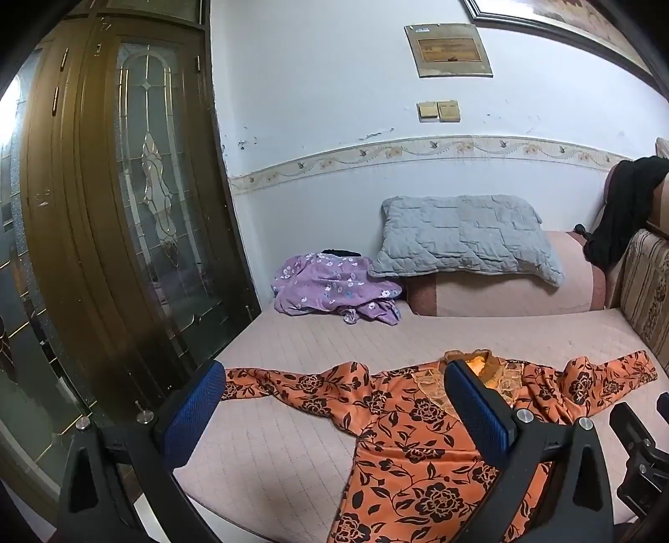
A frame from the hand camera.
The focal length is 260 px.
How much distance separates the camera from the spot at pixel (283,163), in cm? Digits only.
113.3
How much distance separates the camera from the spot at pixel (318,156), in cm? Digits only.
106.3
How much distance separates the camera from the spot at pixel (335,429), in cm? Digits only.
45.7
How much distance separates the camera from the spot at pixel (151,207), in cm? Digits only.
80.6
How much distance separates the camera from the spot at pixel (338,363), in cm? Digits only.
66.0
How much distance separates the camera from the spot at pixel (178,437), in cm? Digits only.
6.4
